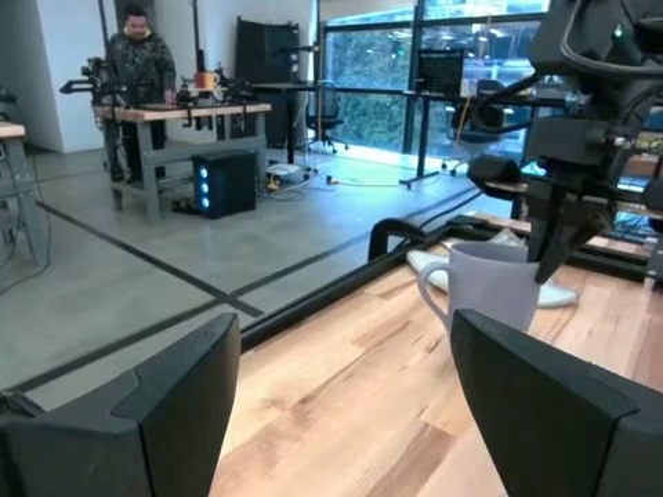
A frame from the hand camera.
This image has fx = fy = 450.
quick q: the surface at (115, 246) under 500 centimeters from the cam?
yes
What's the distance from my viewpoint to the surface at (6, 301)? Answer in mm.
Looks like 2162 millimeters.
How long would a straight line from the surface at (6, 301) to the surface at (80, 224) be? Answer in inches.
They're about 46.5 inches apart.
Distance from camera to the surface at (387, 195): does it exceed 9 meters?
no
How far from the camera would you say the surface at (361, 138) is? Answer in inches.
The depth is 216.5 inches.
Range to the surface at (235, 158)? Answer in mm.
Close to 3354 millimeters.
